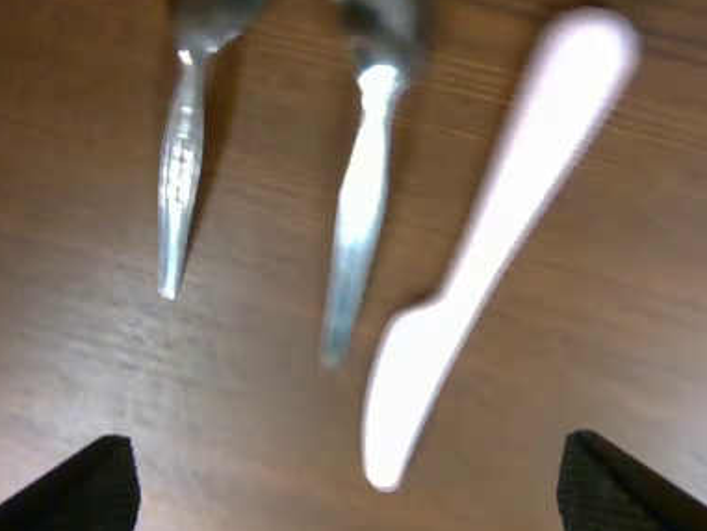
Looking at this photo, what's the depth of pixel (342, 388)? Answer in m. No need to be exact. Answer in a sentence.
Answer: Seen from the camera, pixel (342, 388) lies at a depth of 0.22 metres.
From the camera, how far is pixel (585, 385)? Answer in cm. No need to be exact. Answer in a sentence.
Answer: Seen from the camera, pixel (585, 385) lies at a depth of 20 centimetres.
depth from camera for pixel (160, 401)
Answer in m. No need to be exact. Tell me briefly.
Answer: Pixel (160, 401) appears at a camera distance of 0.24 metres.
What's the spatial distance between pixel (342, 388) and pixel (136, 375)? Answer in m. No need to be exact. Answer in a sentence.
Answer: The direct distance between pixel (342, 388) and pixel (136, 375) works out to 0.08 metres.
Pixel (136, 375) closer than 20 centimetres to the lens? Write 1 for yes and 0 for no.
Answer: 0
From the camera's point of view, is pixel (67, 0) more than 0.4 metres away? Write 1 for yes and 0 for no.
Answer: 0
